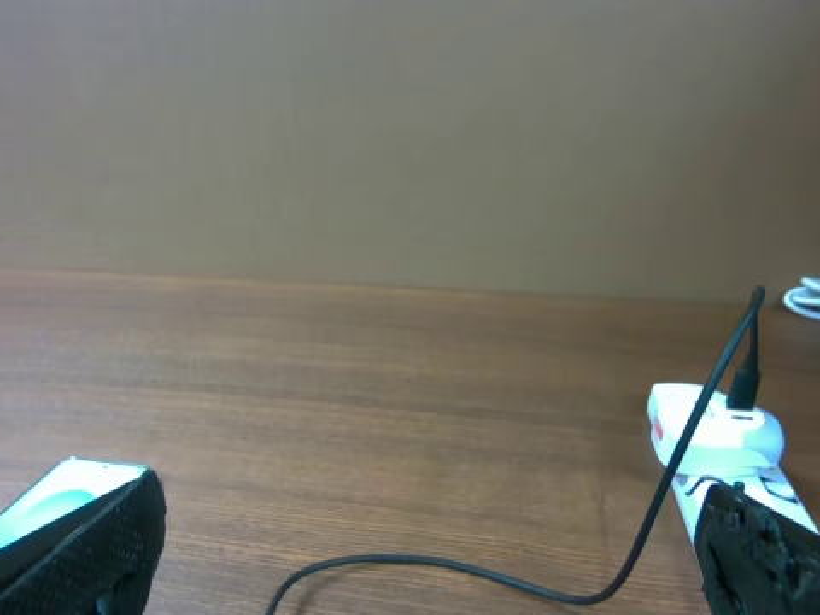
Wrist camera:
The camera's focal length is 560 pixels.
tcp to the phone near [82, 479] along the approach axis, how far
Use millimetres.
About 201 millimetres, forward only.
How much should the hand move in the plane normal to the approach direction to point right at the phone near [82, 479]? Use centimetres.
It's 22.5 centimetres left and 17.6 centimetres down in the gripper's frame.
